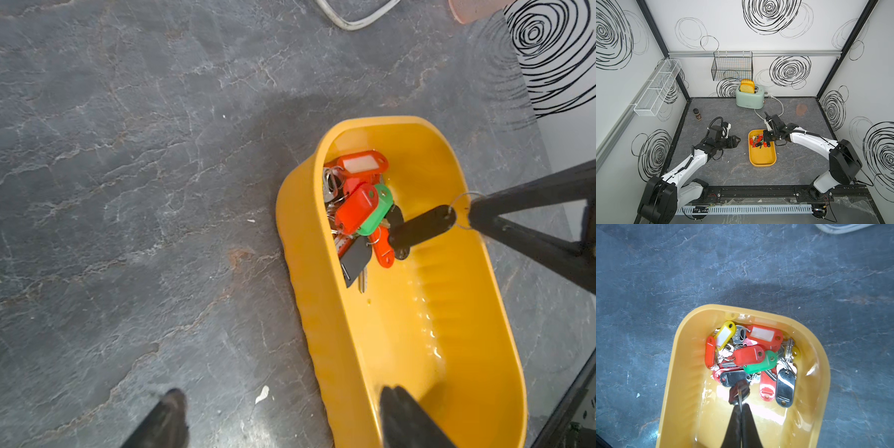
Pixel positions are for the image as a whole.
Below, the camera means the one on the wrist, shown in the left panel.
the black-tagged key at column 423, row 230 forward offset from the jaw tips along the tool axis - 17.0 cm
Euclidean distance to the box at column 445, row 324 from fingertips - 24.9 cm
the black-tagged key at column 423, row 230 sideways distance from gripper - right 11.1 cm
